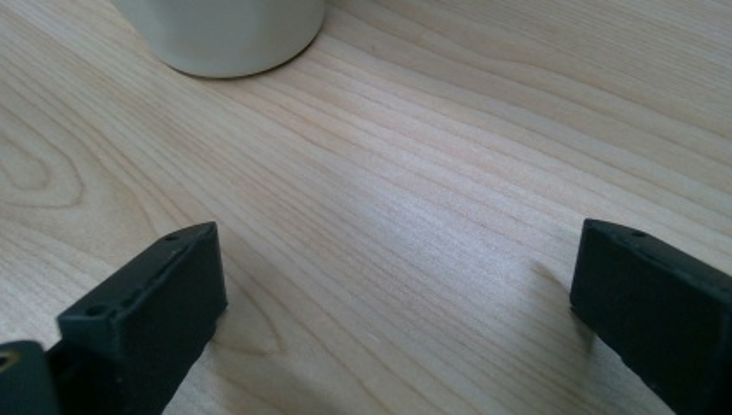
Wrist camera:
So how far away from us is point column 92, row 251 in this picture? Reply in plain English. Roughly 10.3 centimetres from the viewpoint.
How much distance separates the camera from point column 334, row 263? Reply in plain English. The depth is 10.2 centimetres.
Find the distance between point column 147, row 263 and the camera. Reply in plain English. I'd estimate 6.4 centimetres.
Find the distance between point column 227, row 99 and the camera. Reply in plain English. 12.8 centimetres or so.
Point column 266, row 59 vs point column 294, row 234: is the first one farther from the camera? Yes
What's the z-distance of point column 356, row 194 from the camera? Reply in plain English. Roughly 11.1 centimetres.
